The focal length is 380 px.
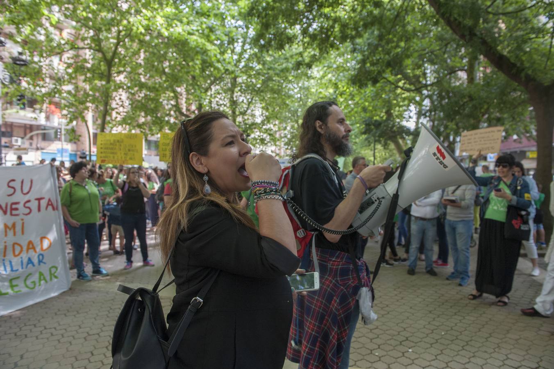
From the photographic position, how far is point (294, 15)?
26.5ft

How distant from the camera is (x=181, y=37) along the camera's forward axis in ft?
37.6

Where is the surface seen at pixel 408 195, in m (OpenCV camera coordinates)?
(0.69, 0.06, 2.01)

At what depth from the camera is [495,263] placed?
17.0 feet

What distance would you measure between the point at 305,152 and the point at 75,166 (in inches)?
212

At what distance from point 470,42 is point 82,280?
8.02m

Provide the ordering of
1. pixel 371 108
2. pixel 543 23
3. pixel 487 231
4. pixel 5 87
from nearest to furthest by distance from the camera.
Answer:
pixel 487 231 → pixel 543 23 → pixel 5 87 → pixel 371 108

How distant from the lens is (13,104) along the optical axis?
33.9m

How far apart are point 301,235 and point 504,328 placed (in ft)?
12.4

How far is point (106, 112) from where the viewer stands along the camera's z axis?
11.8m

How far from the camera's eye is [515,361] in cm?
373

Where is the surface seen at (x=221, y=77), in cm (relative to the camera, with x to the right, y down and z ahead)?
(-267, -512, 1823)

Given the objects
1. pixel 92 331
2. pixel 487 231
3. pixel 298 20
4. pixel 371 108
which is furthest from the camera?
pixel 371 108

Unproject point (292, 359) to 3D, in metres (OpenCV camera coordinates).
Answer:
(0.10, 1.11, 2.43)

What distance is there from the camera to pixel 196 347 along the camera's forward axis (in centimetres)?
128

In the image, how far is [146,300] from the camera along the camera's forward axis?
1.34 meters

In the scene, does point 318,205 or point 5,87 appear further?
point 5,87

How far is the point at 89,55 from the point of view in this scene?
14539 millimetres

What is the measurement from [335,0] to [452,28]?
96.2 inches

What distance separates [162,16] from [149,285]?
834cm

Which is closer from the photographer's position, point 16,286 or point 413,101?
point 16,286

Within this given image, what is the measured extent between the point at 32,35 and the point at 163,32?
408 centimetres

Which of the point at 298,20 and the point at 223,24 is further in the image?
the point at 223,24
